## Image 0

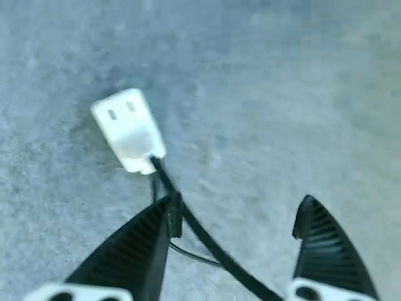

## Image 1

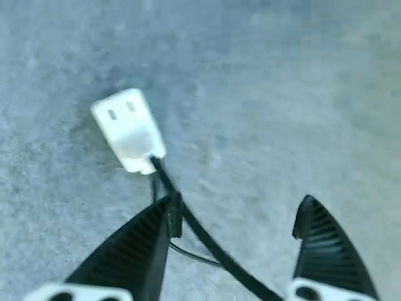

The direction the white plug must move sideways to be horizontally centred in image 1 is right.
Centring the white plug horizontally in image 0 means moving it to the right.
